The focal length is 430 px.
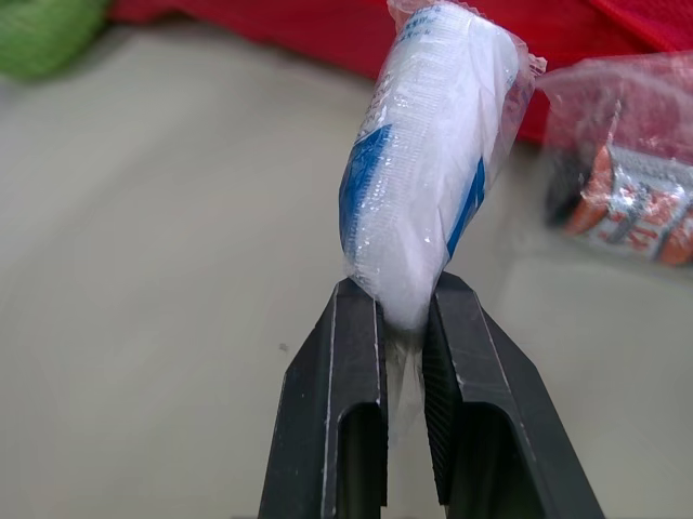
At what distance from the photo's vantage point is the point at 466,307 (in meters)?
0.073

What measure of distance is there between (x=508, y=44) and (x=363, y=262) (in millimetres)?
75

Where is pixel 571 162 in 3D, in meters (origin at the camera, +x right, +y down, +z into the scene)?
(0.068, -0.030, 0.129)

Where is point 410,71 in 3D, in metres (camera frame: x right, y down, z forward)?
(0.015, -0.045, 0.099)

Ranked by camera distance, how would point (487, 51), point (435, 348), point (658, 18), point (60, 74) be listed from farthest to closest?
point (60, 74) → point (658, 18) → point (487, 51) → point (435, 348)

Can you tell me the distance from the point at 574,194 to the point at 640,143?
2.3 centimetres

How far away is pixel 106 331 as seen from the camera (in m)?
0.131

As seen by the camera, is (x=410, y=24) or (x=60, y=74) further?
(x=60, y=74)

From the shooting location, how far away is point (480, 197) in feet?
0.318

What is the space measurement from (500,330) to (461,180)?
0.033 m

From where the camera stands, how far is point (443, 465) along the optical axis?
65 millimetres

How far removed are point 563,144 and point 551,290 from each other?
0.047 metres

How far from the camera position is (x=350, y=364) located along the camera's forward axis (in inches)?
2.47

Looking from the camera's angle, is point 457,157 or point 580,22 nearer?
point 457,157

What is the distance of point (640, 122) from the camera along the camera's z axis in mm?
123

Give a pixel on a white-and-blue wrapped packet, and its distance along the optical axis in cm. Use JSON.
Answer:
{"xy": [433, 162], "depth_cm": 8.5}

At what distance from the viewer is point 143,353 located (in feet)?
0.414

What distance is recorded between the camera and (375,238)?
0.258ft
